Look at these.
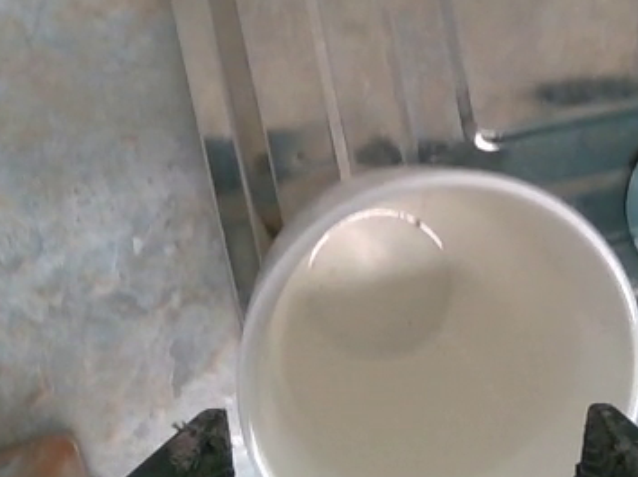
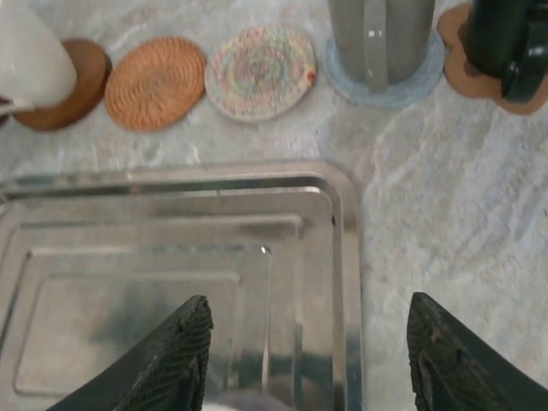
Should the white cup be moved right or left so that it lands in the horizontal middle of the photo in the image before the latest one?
left

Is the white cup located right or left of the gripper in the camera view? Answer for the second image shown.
left

